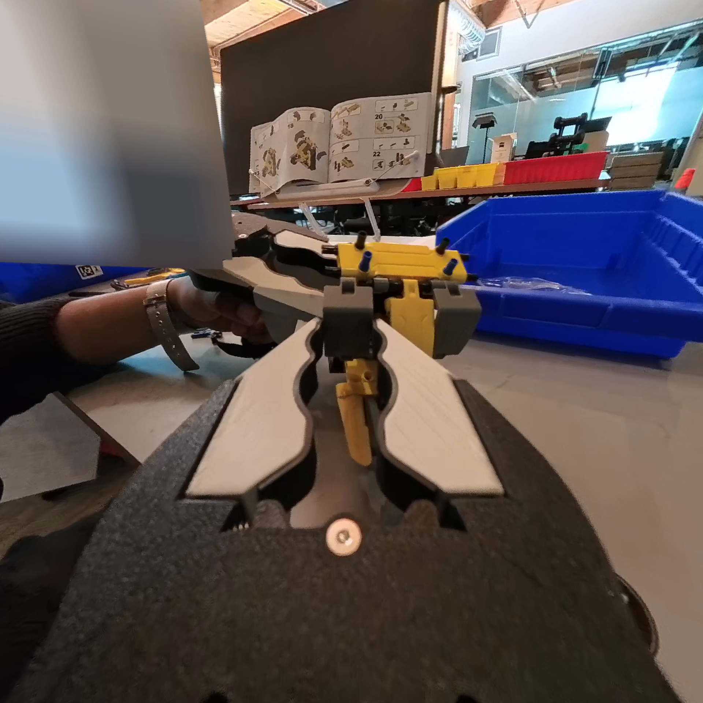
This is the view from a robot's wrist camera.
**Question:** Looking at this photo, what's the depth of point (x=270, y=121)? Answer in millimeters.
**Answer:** 587 mm

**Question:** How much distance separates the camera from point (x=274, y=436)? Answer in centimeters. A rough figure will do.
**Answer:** 8 cm

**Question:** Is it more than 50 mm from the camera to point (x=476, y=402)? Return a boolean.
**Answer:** true

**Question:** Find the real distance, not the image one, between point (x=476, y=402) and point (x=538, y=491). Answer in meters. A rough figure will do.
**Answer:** 0.03 m

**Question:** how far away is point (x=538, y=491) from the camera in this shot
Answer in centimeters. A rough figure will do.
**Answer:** 6 cm

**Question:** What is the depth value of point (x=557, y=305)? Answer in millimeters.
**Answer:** 248 mm

